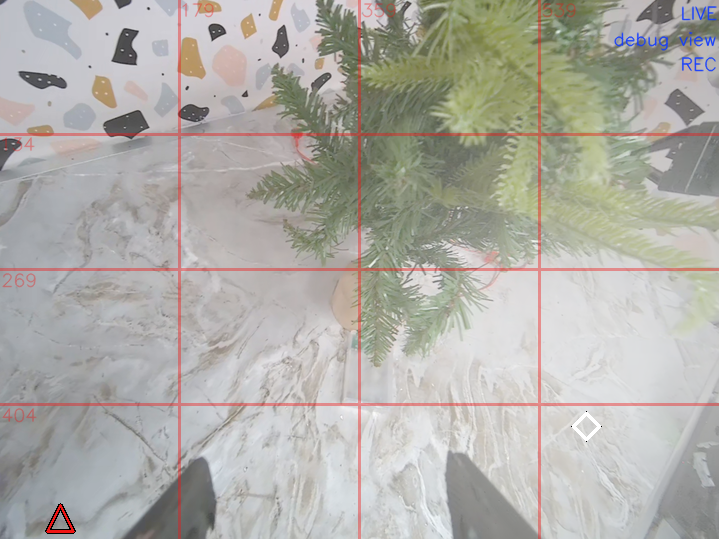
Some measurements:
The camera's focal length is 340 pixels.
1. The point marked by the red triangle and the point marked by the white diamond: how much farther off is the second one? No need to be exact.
19 cm
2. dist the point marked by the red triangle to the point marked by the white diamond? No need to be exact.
55 cm
